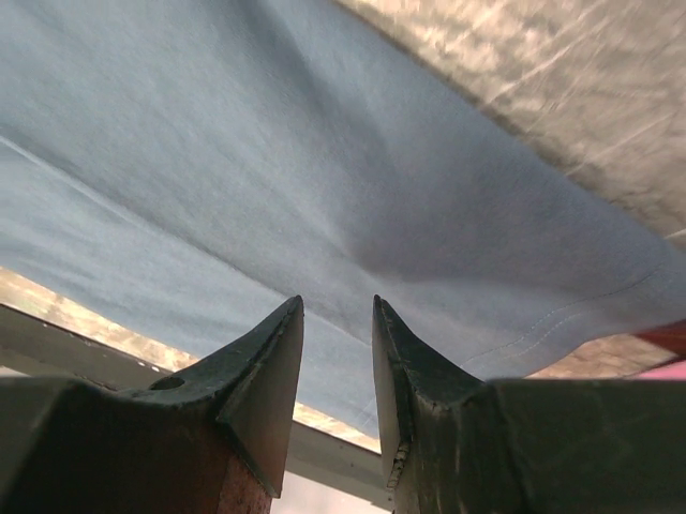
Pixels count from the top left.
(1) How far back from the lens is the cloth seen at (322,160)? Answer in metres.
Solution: 0.142 m
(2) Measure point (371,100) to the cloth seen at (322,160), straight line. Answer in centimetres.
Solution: 2.7 cm
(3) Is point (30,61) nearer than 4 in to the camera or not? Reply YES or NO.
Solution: NO
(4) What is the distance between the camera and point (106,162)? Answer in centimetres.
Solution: 17.2 cm
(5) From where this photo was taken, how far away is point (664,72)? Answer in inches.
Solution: 4.1 in
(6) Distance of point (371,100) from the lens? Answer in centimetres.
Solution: 12.5 cm
